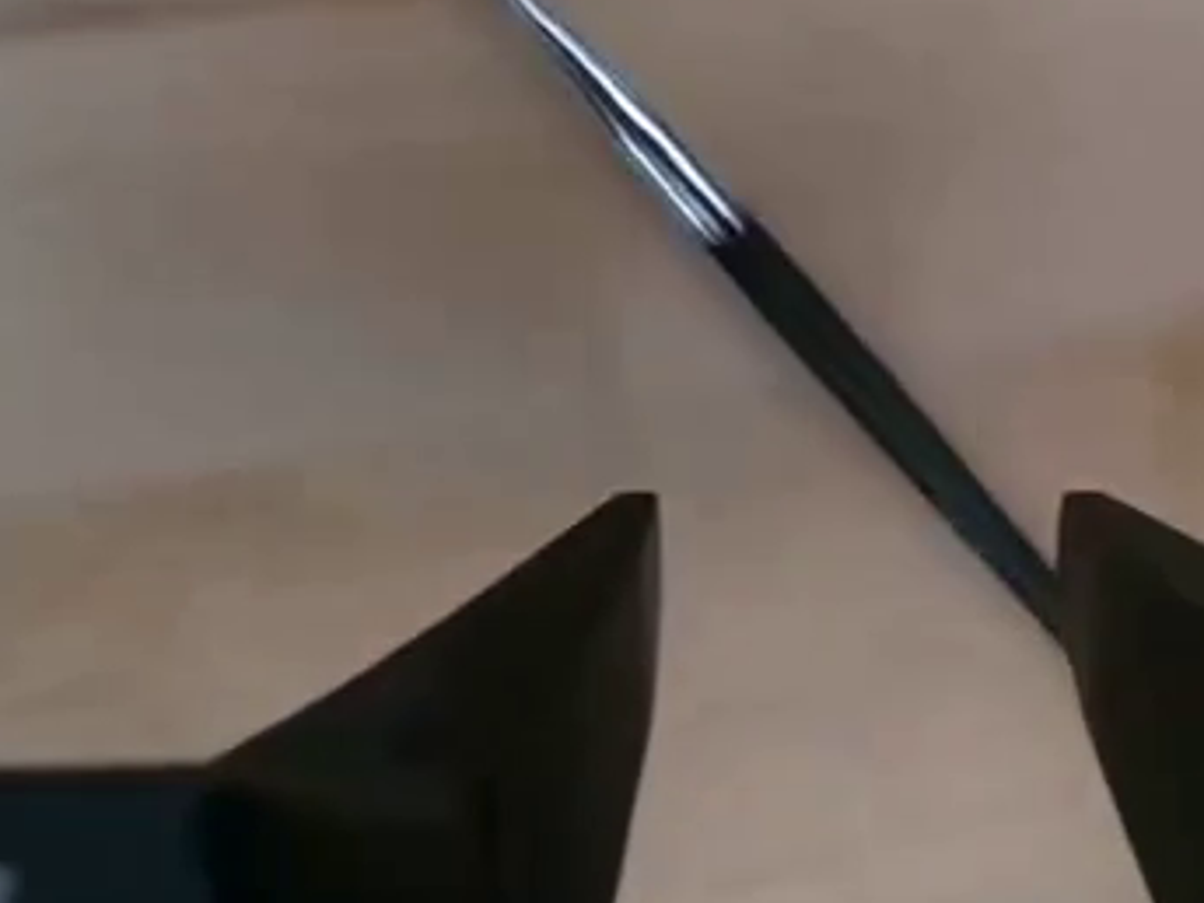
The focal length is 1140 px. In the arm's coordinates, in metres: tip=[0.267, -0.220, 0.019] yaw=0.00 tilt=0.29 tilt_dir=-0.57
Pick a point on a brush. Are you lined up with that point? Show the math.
Brush: pixel (680, 204)
Where the gripper would land: (780, 387)
Gap right in the image ≈ -0.011 m
Gap up in the image ≈ 0.024 m
Image right, in the arm's axes = (cos(yaw), sin(yaw)) = (cos(0.00), sin(0.00)) = (1.000, 0.000)
Image up, in the arm's axes = (-sin(yaw), cos(yaw)) = (0.000, 1.000)
Move = gap right · image right + gap up · image up = -0.011 · (1.000, 0.000) + 0.024 · (0.000, 1.000) = (-0.011, 0.024) m
New position = tip + move = (0.267, -0.220) + (-0.011, 0.024) = (0.256, -0.196) m
Distance to move = √((-0.011)² + 0.024²) = 0.026 m
Lined up (within 0.02 m)? 0.026 ≥ 0.02, so no
